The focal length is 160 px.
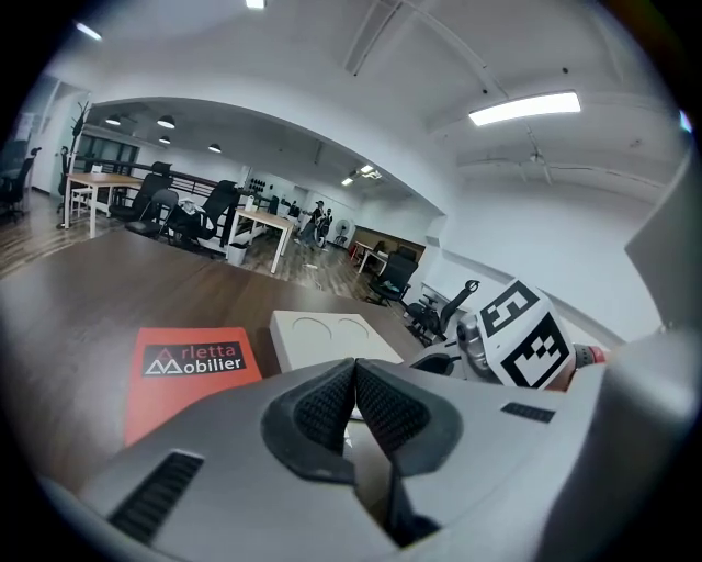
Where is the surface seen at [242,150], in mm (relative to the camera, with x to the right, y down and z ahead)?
(-3216, -3838, 3677)

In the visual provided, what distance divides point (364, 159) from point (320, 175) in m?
3.226

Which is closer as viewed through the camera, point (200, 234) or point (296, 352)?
point (296, 352)

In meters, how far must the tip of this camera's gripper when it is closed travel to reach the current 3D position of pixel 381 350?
0.257

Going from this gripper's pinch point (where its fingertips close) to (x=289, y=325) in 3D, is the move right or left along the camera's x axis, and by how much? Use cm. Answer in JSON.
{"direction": "left", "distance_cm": 12.1}

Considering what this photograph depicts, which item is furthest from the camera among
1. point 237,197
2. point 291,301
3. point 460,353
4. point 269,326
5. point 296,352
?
point 237,197

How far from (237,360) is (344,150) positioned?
2.710 metres

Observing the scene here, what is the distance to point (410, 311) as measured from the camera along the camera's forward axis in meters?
1.975

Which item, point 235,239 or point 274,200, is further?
point 274,200

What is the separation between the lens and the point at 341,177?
488.3 cm

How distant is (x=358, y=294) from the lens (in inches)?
113.75

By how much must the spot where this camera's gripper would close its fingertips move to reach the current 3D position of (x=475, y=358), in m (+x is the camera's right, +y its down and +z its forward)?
(0.105, 0.018, 0.010)

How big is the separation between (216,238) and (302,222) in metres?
3.442

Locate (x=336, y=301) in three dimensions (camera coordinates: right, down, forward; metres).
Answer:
(-0.052, 0.081, 0.593)

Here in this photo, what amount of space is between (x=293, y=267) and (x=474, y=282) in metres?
2.743

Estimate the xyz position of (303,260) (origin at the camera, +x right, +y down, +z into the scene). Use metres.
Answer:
(-1.002, -0.389, 3.420)

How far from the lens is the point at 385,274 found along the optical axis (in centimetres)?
250.9

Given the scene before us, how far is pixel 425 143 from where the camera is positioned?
2156mm

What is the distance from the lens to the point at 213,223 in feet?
5.211

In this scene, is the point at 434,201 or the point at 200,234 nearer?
the point at 200,234

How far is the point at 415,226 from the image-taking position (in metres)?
3.747

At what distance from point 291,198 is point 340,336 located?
5.752m

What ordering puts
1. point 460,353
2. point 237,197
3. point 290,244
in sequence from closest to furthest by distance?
1. point 460,353
2. point 237,197
3. point 290,244

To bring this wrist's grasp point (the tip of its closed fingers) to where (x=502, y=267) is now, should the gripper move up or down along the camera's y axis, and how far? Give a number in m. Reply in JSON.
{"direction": "up", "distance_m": 0.219}

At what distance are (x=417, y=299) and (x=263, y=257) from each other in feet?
9.684

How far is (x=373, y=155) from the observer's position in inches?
80.82

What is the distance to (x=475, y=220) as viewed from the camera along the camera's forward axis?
235.4 cm
